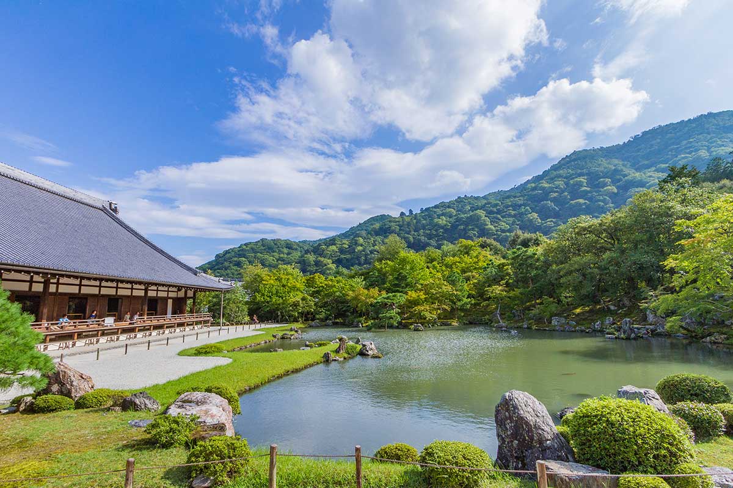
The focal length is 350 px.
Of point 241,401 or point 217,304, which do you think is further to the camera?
point 217,304

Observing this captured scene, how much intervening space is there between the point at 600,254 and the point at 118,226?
41.4 metres

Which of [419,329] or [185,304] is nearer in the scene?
[185,304]

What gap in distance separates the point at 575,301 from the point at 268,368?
3353 cm

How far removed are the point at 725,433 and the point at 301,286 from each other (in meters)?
39.2

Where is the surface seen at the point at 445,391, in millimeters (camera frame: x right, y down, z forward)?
(2642, 4927, 11773)

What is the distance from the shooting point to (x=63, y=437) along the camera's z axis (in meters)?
6.38

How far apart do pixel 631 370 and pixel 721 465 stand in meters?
10.1

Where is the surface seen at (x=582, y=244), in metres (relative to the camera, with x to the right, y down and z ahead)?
(21.76, 0.09, 35.53)

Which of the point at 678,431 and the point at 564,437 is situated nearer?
the point at 678,431

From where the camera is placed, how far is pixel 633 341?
72.8 ft

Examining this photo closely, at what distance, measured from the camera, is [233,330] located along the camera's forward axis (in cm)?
2814

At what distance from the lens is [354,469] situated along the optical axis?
529 cm

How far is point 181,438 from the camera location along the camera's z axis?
596cm

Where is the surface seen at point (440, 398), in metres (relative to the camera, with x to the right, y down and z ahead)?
(2.29, 4.82, 10.97)

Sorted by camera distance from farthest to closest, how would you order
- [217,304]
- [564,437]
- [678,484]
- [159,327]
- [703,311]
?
[217,304], [159,327], [703,311], [564,437], [678,484]

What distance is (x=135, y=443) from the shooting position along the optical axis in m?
6.04

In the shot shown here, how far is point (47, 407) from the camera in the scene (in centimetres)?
785

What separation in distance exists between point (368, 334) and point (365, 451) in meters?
24.0

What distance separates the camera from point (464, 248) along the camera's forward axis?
6112 centimetres

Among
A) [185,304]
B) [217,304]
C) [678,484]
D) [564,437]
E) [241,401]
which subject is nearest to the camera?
[678,484]

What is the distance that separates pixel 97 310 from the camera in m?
19.2

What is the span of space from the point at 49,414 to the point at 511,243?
64486 mm
